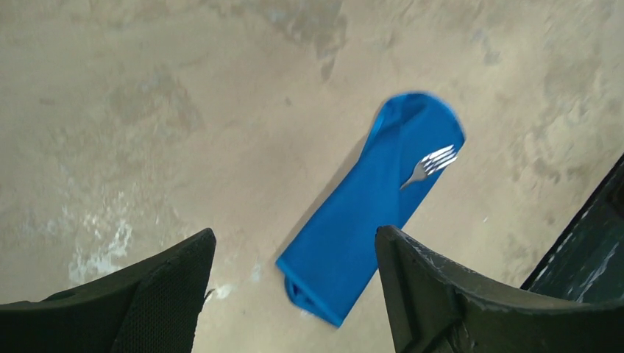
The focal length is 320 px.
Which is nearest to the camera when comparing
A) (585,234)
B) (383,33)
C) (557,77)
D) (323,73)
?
(323,73)

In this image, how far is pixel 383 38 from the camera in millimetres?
404

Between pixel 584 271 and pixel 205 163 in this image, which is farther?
pixel 584 271

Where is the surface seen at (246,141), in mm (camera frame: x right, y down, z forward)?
(-77, -42, 347)

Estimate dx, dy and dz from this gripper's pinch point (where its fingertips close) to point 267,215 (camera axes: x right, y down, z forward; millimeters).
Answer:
(-45, 13, 193)

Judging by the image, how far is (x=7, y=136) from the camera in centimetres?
29.4

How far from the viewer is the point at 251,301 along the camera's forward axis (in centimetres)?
32.7

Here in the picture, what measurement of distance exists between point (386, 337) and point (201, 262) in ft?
0.992

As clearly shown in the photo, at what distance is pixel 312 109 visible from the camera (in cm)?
36.9

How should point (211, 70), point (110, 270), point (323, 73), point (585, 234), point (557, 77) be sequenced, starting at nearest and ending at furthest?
point (110, 270)
point (211, 70)
point (323, 73)
point (585, 234)
point (557, 77)

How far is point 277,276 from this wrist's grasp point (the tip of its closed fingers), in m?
0.206

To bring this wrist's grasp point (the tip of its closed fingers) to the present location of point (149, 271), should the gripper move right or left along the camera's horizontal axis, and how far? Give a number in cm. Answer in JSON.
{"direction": "left", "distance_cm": 4.0}

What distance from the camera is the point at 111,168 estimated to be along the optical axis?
0.311 m

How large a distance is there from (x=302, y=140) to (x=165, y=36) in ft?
0.610

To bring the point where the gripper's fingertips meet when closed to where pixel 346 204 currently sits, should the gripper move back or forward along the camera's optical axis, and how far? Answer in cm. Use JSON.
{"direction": "forward", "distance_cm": 19.1}

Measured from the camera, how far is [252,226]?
13.25 inches

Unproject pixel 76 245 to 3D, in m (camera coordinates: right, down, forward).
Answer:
(-0.228, 0.063, 0.296)

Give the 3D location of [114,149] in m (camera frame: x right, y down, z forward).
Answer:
(-0.203, -0.030, 0.314)

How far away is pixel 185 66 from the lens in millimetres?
341

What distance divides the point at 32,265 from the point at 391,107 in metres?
0.399

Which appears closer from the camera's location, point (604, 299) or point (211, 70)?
point (211, 70)

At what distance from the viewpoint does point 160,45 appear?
13.29 inches

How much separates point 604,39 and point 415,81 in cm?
35.9

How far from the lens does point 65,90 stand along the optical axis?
31.0 centimetres

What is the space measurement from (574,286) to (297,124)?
1.393 feet

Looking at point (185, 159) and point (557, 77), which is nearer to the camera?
point (185, 159)

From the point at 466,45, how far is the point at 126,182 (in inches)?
17.95
